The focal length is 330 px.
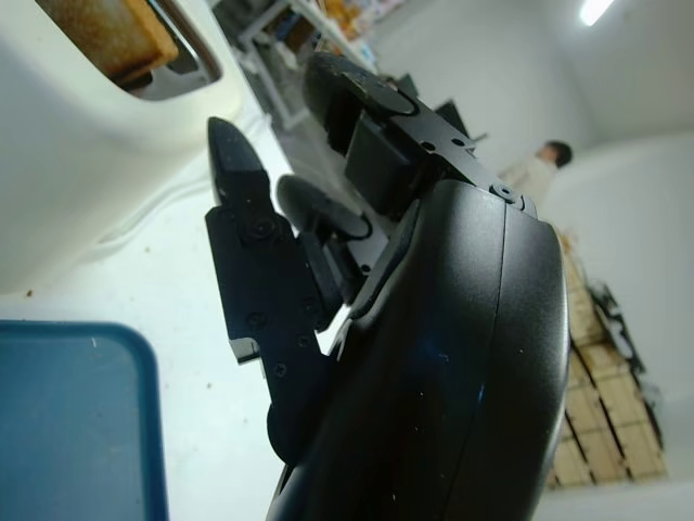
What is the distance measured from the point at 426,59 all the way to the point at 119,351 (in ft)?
13.053

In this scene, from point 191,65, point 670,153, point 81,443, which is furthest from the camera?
point 670,153

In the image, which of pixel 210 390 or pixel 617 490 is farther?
pixel 617 490

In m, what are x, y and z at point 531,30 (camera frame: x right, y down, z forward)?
(1.864, -2.161, 3.095)

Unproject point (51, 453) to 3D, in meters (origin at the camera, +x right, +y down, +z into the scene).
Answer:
(-0.160, 0.110, 0.177)

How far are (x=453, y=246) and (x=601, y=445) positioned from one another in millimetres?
3884

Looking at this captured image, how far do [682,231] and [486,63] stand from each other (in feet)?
7.580

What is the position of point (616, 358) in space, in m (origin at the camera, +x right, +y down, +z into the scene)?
(2.353, 0.865, 2.722)

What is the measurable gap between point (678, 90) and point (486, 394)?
158.91 inches

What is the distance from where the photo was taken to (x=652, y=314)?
2797 mm

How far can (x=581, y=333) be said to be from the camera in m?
2.791

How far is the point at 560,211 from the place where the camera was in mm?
2968

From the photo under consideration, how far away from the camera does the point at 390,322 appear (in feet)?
0.198

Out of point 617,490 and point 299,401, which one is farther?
point 617,490

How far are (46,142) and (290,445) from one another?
0.406ft

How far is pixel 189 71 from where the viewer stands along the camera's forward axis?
0.163 metres

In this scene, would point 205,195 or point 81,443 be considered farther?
point 205,195

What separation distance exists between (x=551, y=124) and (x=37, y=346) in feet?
13.096

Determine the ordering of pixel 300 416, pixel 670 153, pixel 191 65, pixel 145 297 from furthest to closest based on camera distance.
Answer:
pixel 670 153 > pixel 145 297 > pixel 191 65 > pixel 300 416

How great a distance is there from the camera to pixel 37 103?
9.7 centimetres

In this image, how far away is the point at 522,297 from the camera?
0.214ft

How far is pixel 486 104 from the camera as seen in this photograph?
3309mm

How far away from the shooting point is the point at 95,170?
0.399 feet
